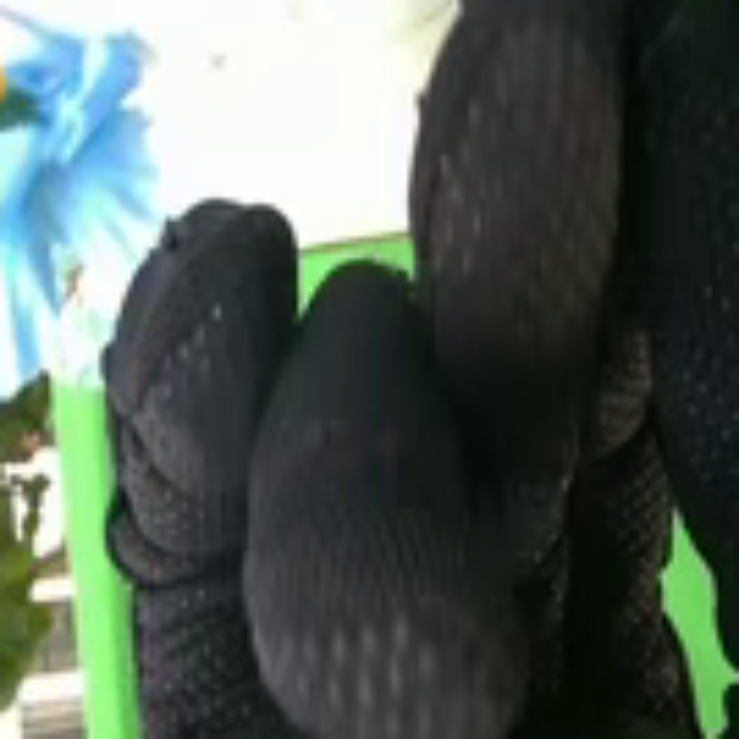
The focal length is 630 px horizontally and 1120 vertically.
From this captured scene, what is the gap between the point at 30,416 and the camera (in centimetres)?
277.3

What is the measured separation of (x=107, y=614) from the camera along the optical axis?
1296mm

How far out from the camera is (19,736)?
3432 mm

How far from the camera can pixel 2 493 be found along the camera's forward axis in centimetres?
286.2

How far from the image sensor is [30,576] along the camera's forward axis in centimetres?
279.1

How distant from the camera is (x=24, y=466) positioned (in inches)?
115.71

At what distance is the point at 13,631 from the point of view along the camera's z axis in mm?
2780

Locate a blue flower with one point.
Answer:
[41, 212]
